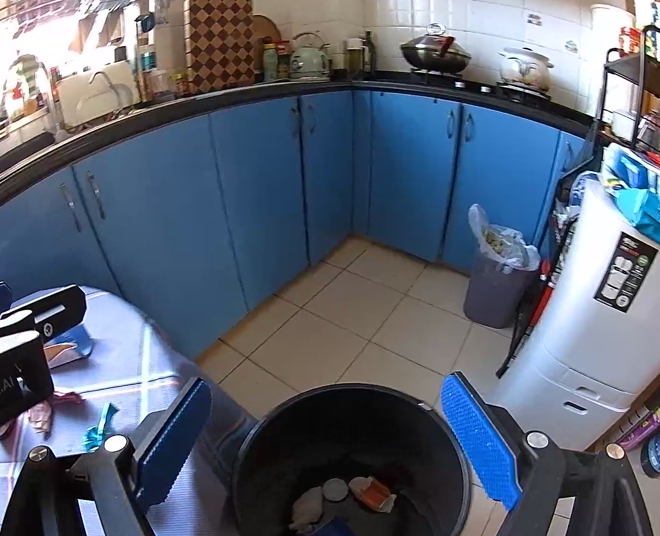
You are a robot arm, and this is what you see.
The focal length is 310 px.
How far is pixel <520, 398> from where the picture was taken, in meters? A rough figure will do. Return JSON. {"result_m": 0.60}
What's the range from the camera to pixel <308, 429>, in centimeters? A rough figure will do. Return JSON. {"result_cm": 32}
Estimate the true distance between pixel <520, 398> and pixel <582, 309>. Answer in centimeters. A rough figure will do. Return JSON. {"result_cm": 30}
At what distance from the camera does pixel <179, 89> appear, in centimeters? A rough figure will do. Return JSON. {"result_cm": 96}
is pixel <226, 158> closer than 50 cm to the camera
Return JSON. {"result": false}
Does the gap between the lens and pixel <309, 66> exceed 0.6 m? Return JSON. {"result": true}
